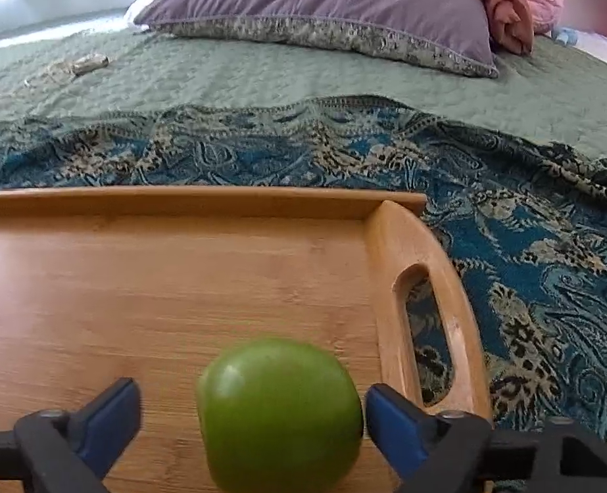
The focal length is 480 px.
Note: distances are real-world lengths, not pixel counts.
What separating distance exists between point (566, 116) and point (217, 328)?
1.779ft

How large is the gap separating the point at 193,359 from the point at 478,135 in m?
0.321

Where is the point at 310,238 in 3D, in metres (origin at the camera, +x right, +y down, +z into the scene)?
(0.004, -0.005, 0.297)

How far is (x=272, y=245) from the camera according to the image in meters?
0.289

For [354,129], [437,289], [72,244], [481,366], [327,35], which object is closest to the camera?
[481,366]

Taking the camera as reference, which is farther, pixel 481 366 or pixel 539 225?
pixel 539 225

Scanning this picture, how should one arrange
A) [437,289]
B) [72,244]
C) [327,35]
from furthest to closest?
[327,35] > [72,244] > [437,289]

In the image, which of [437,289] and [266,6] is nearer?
[437,289]

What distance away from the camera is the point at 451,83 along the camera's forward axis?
647mm

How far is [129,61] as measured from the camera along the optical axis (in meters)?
0.730

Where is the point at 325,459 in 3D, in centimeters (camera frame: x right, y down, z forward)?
(0.7, 5.6, 12.0)

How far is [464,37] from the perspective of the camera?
698mm

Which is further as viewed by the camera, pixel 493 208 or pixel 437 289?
pixel 493 208

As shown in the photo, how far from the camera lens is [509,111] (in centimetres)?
55.6

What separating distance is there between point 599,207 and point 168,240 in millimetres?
336

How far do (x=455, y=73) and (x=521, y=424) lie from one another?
0.632 m

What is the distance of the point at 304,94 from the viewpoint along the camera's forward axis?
1.812 feet

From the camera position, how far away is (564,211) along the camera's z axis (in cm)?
35.2

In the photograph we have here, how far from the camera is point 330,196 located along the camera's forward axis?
30.7 centimetres

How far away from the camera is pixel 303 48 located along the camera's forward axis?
31.23 inches

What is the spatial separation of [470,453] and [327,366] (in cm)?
5.7

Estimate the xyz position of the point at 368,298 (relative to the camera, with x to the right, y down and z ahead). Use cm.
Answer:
(3.4, 2.7, 25.4)

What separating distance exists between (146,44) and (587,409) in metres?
0.913
